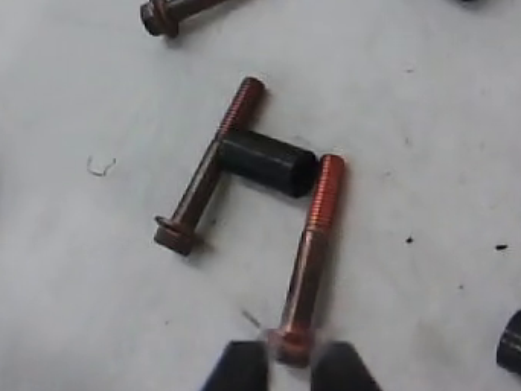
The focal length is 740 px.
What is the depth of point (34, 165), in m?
0.35
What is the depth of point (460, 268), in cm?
23.7
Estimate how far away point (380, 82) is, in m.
0.27
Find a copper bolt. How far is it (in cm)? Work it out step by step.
Pixel: (293, 336)
Endpoints: (285, 363), (333, 155)
Span in the image = sqrt((333 - 285)^2 + (363 - 155)^2) = 213 px
Actual span ≈ 7.4 cm
Depth = focal length * actual span / span in the image = 740 * 7.4 / 213 = 25.7 cm
